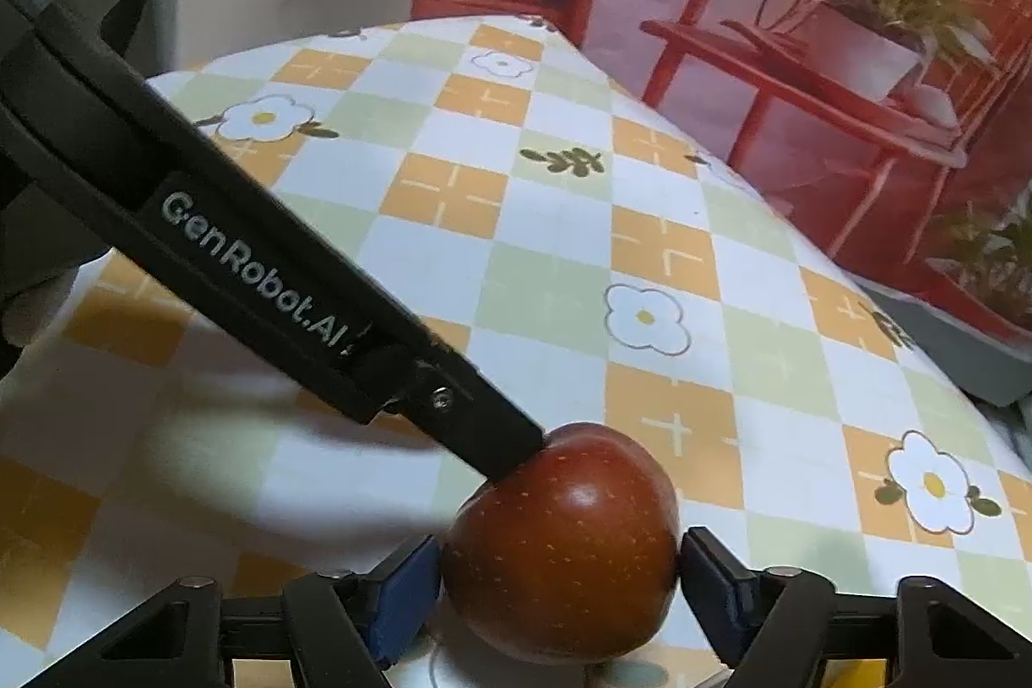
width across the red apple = 5.5 cm.
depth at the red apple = 12.2 cm.
